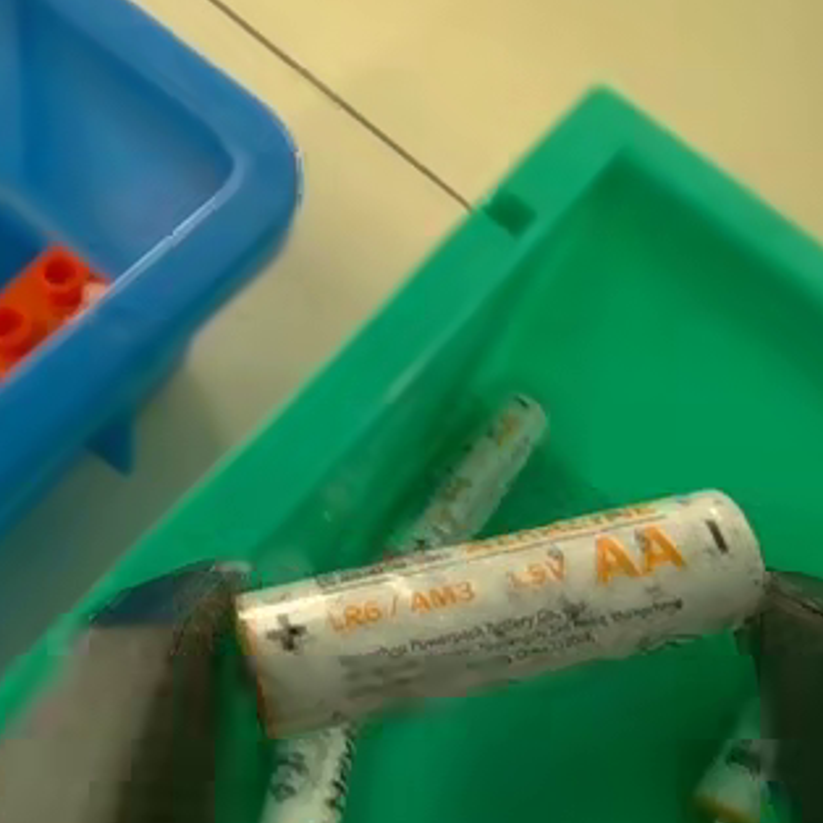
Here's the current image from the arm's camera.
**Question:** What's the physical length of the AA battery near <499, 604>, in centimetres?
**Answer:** About 4.8 centimetres.

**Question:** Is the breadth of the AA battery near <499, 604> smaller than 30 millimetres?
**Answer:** Yes.

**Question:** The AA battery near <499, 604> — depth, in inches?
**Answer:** About 3.8 inches.

